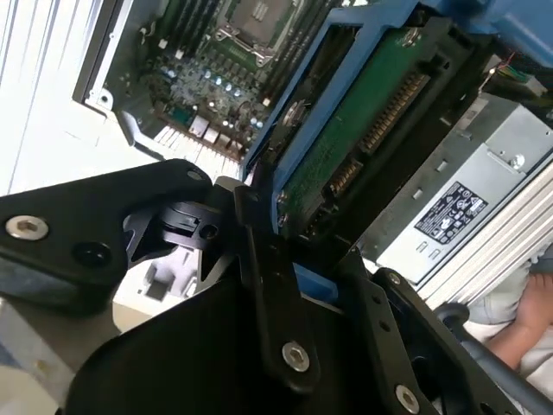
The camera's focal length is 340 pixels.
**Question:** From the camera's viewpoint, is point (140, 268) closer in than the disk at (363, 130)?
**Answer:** No.

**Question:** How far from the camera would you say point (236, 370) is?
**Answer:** It's about 6.7 cm away.

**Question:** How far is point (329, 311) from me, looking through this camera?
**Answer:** About 9.6 cm from the camera.

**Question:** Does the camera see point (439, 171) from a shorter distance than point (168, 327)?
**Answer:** No.

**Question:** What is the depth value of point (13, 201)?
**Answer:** 7.0 cm.

